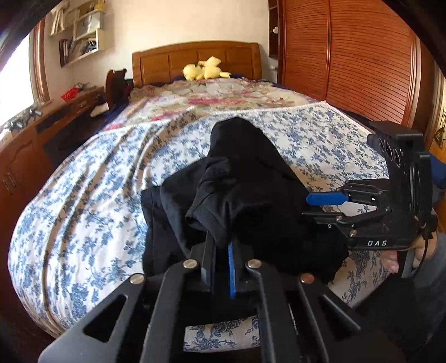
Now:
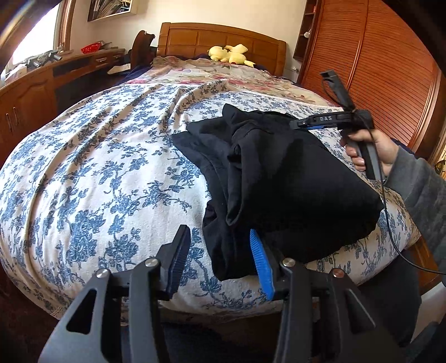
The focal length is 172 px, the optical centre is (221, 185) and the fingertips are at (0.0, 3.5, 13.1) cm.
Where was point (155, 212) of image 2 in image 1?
[114, 287]
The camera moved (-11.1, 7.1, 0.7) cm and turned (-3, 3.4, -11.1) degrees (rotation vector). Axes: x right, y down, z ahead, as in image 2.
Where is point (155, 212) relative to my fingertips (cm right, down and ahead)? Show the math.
Same point in image 1: (114, 287)
Lens distortion: too large to triangulate
Depth by eye ≈ 15.8 cm
Right of the camera ≈ -6.4 cm
Down from the camera ≈ 2.6 cm
Offset = (right, down, depth) - fingertips = (-6.4, 2.6, 15.8) - (0.0, 3.5, 13.1) = (-6.4, -0.9, 2.7) cm
Between the fingers? no
